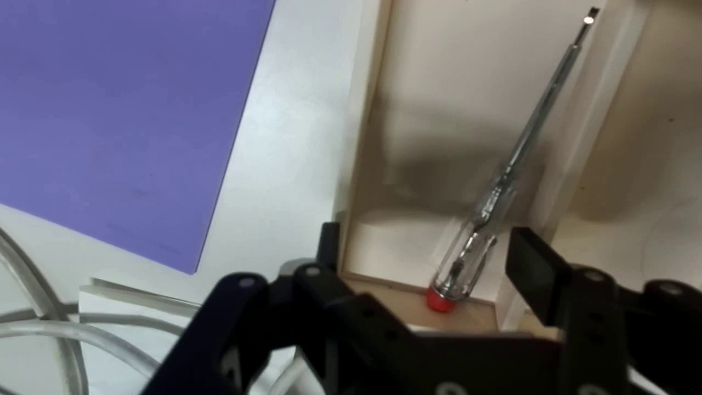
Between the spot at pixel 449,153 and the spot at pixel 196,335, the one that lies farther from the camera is the spot at pixel 449,153.
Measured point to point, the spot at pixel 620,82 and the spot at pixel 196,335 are 17.9 cm apart.
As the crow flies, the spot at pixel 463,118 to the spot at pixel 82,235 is 20.8 cm.
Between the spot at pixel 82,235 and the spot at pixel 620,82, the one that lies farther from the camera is the spot at pixel 82,235.
